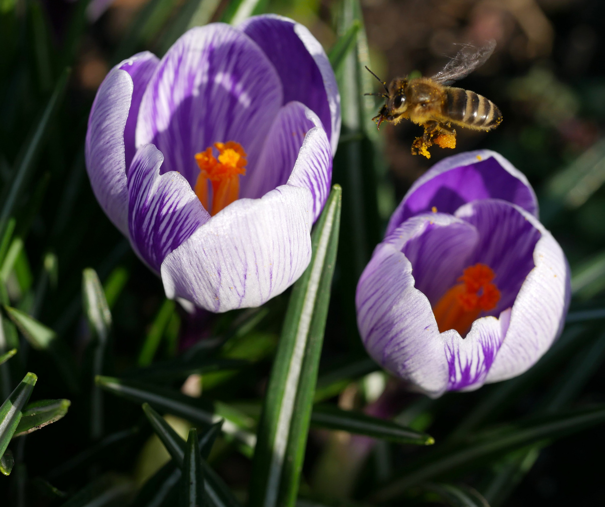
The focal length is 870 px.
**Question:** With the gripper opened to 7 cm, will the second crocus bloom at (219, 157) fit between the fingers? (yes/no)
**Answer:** yes

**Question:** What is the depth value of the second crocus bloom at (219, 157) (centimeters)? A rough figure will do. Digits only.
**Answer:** 10

